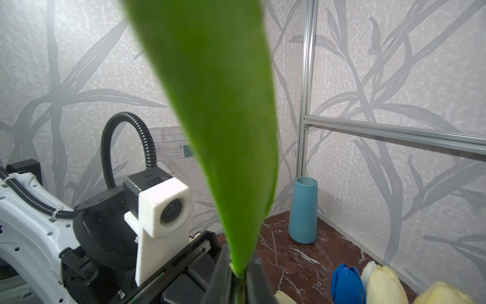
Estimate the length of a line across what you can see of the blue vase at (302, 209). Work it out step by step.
Physical size ≈ 8.6 cm
Endpoints: (290, 209), (316, 211)
Size in pixels = sqrt((316 - 290)^2 + (211 - 209)^2) = 26 px
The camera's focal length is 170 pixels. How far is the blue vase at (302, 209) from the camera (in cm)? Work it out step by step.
Distance = focal length * physical size / size in pixels = 170 * 8.6 / 26 = 56.2 cm
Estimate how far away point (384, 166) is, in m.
0.525
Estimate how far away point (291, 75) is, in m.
0.719
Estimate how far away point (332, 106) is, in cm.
65.4
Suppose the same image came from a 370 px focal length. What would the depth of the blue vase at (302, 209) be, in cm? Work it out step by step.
Distance = focal length * physical size / size in pixels = 370 * 8.6 / 26 = 122.4 cm
